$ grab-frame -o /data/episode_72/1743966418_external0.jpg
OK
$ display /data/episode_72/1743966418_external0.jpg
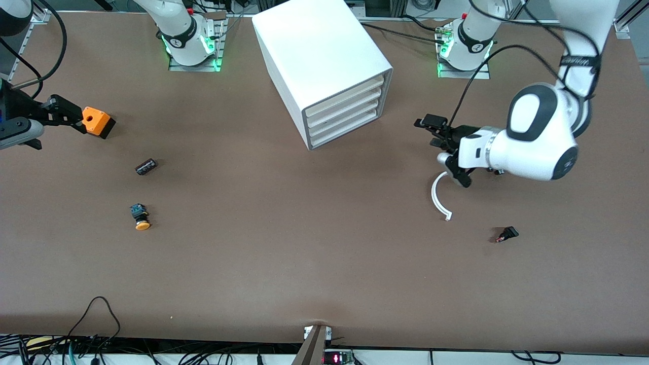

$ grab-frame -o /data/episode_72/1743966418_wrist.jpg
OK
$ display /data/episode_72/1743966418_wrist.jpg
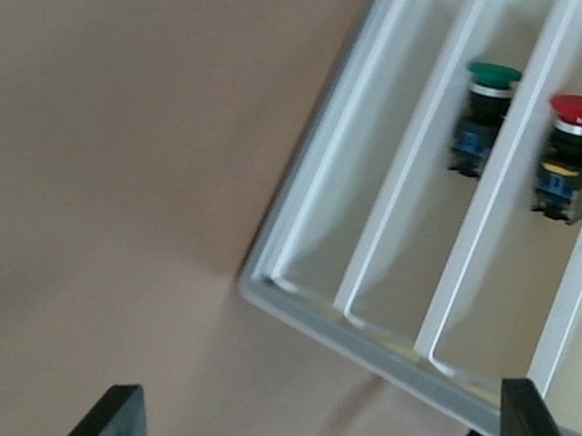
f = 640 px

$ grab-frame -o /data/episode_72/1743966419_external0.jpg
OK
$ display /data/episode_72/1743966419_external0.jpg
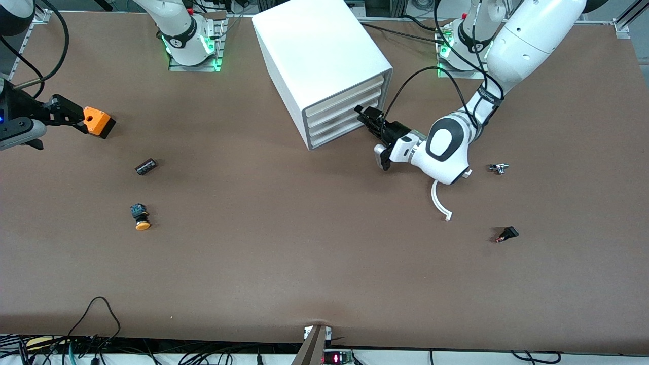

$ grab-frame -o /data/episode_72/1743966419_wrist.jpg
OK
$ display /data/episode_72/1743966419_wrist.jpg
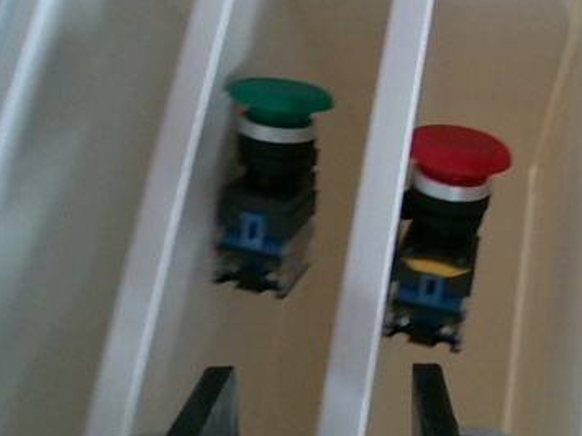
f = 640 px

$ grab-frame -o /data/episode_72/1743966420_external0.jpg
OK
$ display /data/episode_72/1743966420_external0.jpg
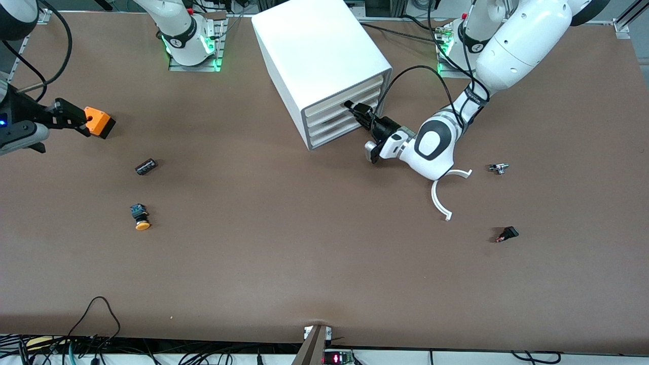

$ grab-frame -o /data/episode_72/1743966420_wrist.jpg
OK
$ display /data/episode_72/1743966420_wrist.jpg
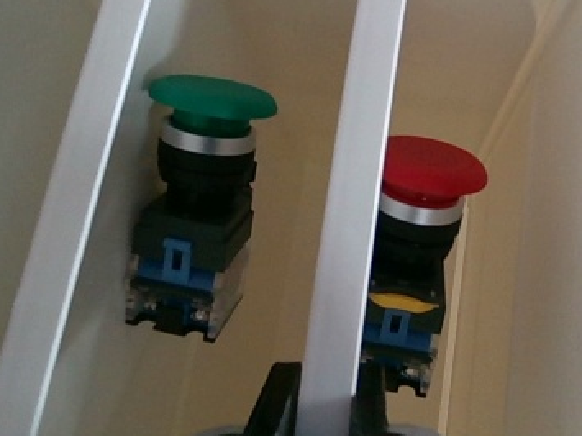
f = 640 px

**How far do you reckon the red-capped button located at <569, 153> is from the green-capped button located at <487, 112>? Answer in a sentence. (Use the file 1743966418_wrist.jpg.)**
The direct distance between the red-capped button located at <569, 153> and the green-capped button located at <487, 112> works out to 0.065 meters.

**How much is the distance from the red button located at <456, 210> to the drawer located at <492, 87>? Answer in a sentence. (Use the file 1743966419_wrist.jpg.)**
The estimated distance from the drawer located at <492, 87> to the red button located at <456, 210> is 0.114 meters.

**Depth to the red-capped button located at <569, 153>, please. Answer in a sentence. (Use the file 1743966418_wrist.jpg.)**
The distance between the lens and the red-capped button located at <569, 153> is 0.380 meters.

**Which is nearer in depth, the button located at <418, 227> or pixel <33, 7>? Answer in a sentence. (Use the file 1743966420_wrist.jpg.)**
Measured from the camera, the closer of the button located at <418, 227> and pixel <33, 7> is the button located at <418, 227>.

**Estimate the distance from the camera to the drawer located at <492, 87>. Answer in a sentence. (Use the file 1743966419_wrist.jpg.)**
Looking through the camera, the drawer located at <492, 87> is about 0.300 meters away.

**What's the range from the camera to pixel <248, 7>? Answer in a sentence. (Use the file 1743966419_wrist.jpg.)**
The depth at pixel <248, 7> is 0.223 meters.

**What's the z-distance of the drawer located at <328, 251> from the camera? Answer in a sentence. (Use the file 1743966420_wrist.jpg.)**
From the lens, the drawer located at <328, 251> is about 0.147 meters away.

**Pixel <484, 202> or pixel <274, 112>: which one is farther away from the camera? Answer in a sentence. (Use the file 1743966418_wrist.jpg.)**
Of pixel <484, 202> and pixel <274, 112>, the one sitting further away is pixel <274, 112>.

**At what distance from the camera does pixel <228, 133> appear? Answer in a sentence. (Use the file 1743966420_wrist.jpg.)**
The distance from the camera to pixel <228, 133> is 0.193 meters.

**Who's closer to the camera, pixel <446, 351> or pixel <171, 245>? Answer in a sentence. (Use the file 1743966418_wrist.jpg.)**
Pixel <446, 351> and pixel <171, 245> differ in depth, and the closer of them is pixel <446, 351>.

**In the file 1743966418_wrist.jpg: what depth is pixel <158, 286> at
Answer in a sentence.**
Pixel <158, 286> appears at a camera distance of 0.421 meters.

